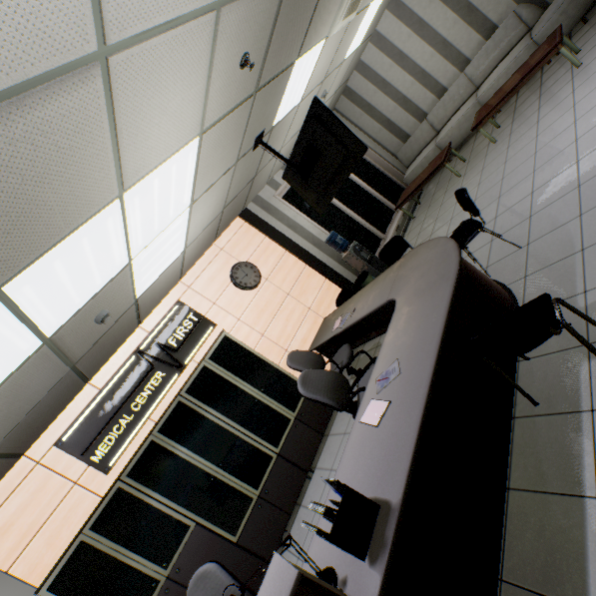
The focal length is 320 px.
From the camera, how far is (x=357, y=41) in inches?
259

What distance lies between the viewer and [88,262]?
2544mm

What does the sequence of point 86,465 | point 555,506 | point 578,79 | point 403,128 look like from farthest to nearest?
point 403,128
point 578,79
point 86,465
point 555,506

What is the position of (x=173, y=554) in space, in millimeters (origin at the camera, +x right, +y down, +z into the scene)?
(-1404, 2892, 3541)

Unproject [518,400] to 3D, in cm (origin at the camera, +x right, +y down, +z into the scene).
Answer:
(165, 77, 236)

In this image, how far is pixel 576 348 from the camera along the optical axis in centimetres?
221

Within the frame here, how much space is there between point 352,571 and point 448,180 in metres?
7.62

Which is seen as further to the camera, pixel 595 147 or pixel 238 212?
pixel 238 212

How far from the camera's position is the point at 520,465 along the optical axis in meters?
2.06

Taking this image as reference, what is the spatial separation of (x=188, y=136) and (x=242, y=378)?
10.4ft

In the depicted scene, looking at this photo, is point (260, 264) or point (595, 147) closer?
point (595, 147)

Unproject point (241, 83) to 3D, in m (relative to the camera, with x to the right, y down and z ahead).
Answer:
(-0.53, -2.01, 3.05)

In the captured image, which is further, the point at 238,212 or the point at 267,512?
the point at 238,212

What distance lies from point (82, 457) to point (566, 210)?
6.15 m

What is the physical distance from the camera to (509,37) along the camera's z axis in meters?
6.48

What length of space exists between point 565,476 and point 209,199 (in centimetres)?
431

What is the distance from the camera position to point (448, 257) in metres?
3.00

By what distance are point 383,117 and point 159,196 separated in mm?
7933

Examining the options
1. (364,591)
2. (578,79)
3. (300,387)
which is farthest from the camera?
(578,79)

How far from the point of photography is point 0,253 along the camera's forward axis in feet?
5.66

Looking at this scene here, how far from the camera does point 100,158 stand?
1973 mm

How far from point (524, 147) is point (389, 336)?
4.10 meters

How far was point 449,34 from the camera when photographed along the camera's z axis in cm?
700
